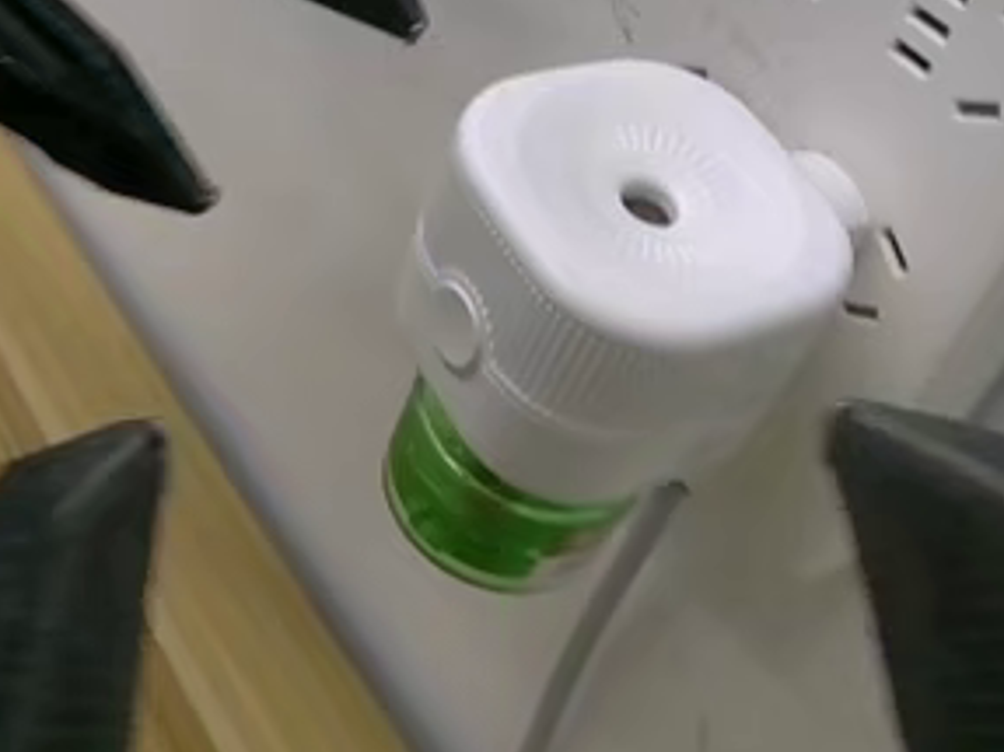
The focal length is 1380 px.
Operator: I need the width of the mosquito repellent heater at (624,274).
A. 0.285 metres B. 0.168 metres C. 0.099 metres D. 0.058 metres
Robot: D.
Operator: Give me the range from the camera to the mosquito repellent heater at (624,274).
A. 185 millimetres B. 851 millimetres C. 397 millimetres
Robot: A.
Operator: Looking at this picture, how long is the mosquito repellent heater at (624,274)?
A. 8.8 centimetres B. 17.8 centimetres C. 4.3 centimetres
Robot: A.
